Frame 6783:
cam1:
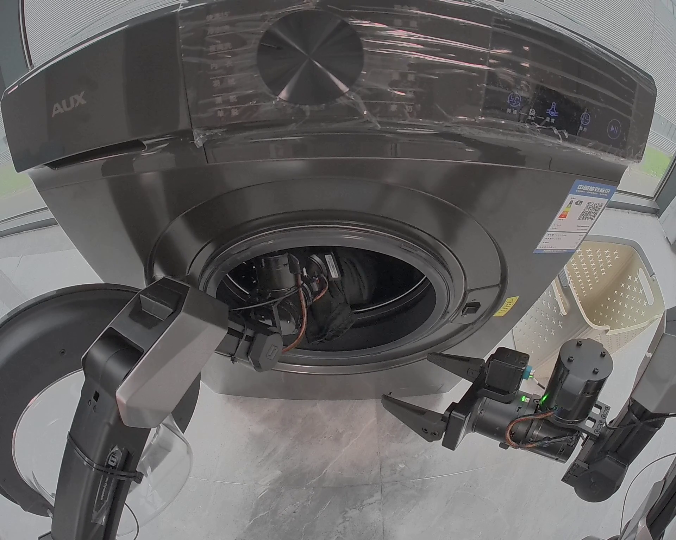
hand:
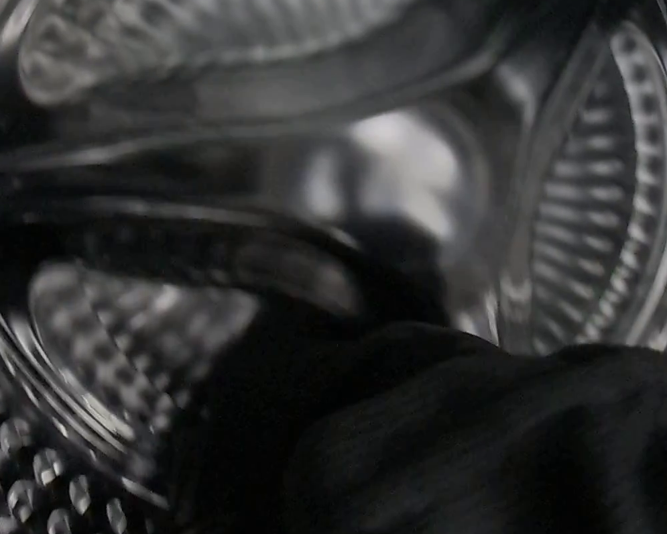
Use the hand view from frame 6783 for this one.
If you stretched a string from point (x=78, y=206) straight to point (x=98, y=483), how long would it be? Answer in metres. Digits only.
0.169
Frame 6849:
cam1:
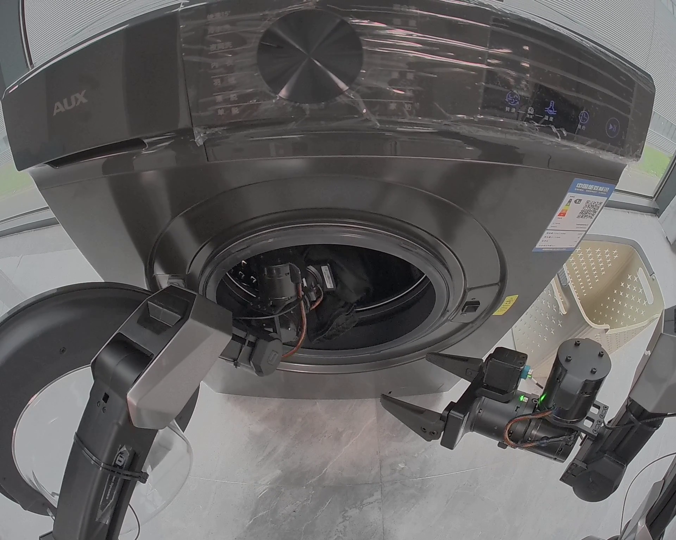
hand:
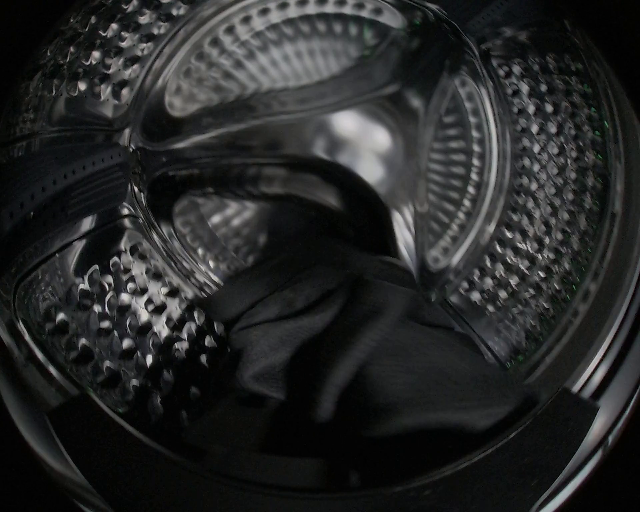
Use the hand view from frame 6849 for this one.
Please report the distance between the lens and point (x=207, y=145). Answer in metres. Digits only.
0.122
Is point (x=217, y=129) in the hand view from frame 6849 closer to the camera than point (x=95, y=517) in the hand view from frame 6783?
yep
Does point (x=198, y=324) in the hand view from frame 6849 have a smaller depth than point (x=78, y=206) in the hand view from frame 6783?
nope
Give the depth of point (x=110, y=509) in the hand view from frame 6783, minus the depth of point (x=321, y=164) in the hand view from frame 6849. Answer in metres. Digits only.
0.034
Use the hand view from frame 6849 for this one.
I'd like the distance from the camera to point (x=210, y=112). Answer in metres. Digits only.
0.107
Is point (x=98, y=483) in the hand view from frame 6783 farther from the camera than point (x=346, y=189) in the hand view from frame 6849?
yep
